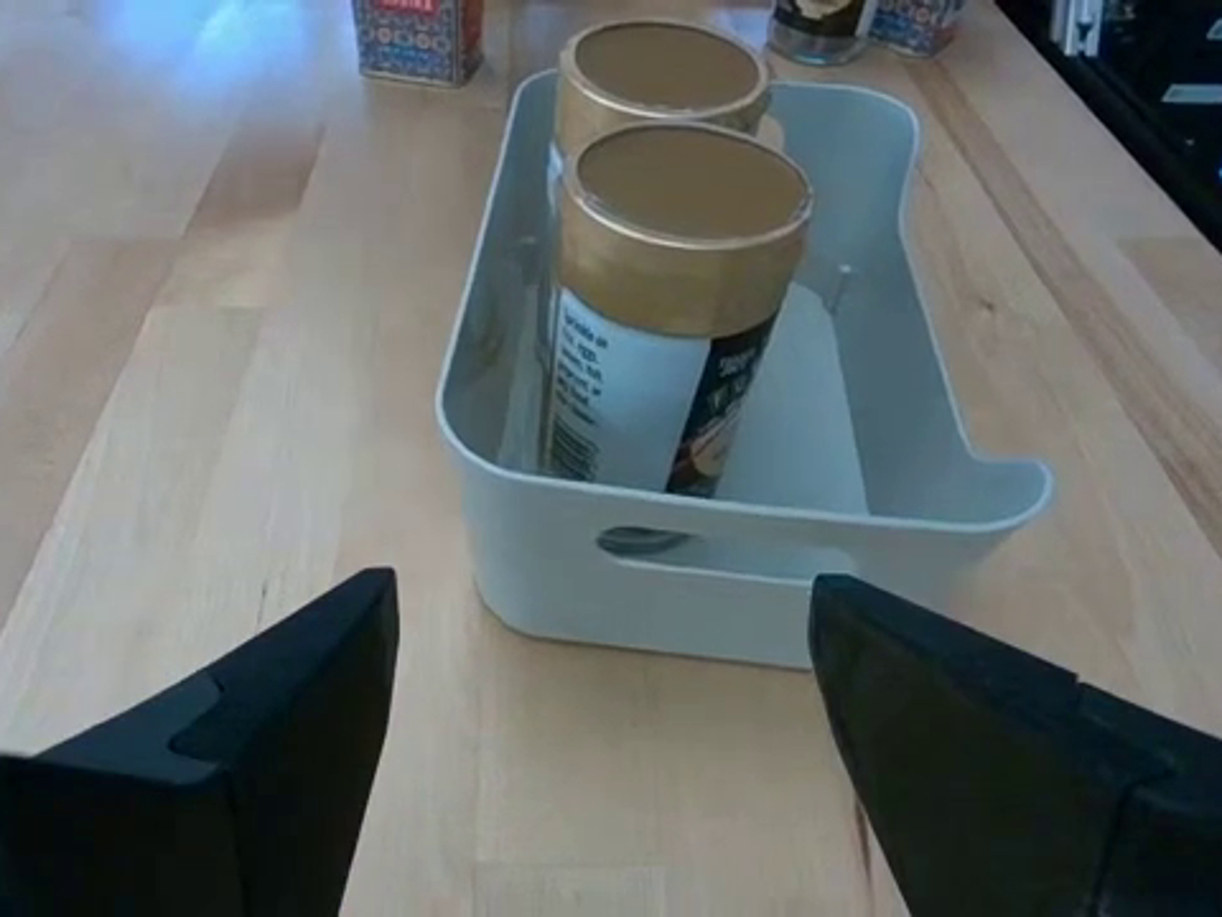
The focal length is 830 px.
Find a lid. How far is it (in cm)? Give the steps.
Pixel: (686, 194)
Endpoints: (560, 220), (801, 237)
Size in pixels = √((801 - 560)² + (237 - 220)²) = 242 px
Real size ≈ 5.4 cm
Depth = focal length · real size / size in pixels = 830 · 5.4 / 242 = 18.5 cm
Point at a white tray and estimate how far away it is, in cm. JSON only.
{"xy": [861, 495], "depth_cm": 27.5}
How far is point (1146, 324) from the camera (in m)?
0.339
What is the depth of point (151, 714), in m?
0.067
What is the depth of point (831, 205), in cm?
31.5
